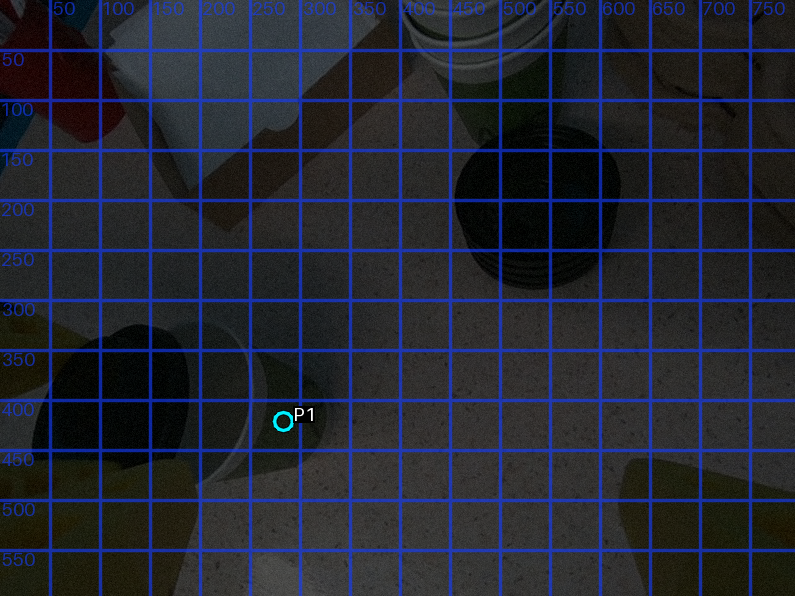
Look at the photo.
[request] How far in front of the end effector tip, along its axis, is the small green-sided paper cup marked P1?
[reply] approx. 137 mm
